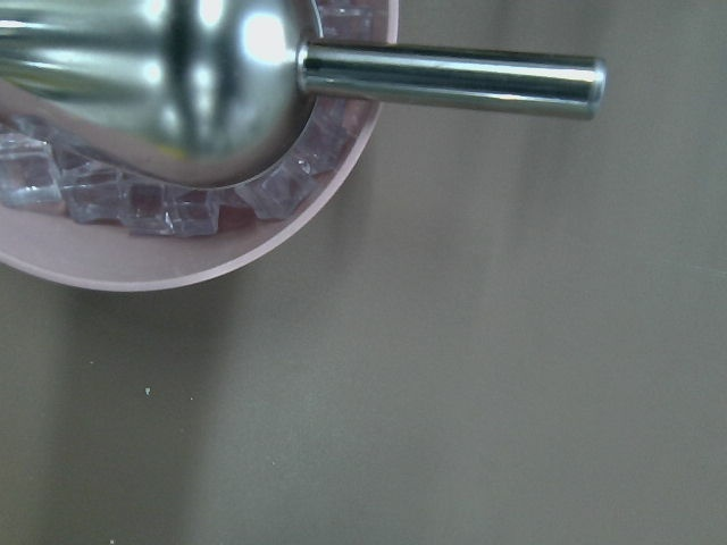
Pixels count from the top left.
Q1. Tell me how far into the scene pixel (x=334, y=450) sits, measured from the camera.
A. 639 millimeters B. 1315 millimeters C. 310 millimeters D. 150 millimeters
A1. C

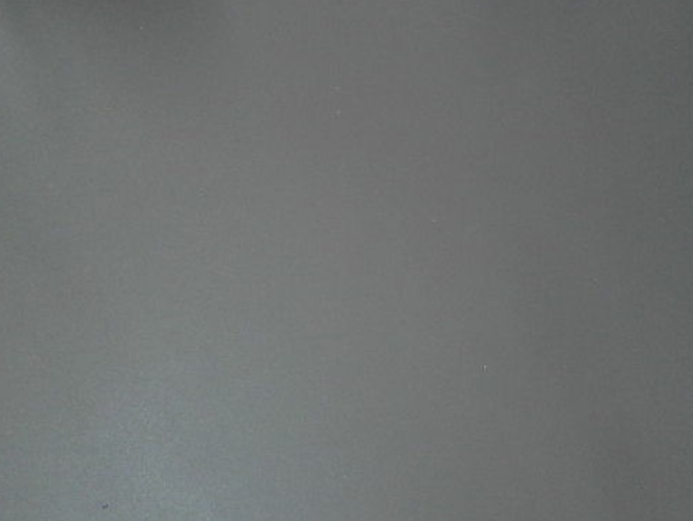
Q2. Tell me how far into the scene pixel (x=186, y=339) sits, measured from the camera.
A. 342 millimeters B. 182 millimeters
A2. A

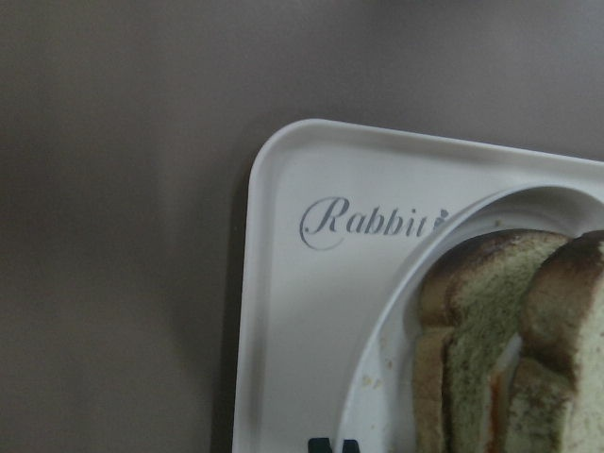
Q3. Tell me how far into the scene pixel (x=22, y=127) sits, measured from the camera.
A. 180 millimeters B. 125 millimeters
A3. A

